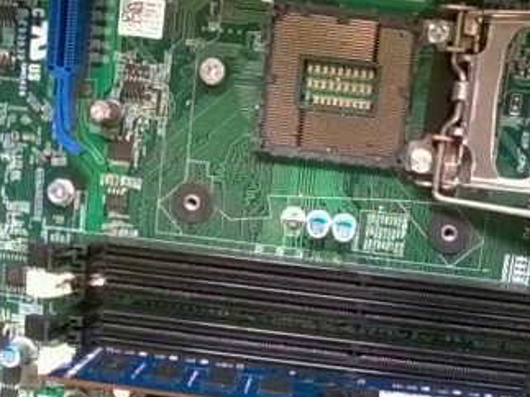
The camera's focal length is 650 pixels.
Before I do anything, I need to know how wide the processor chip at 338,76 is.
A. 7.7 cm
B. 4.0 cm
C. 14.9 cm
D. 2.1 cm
B.
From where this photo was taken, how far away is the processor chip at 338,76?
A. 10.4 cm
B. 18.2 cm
B.
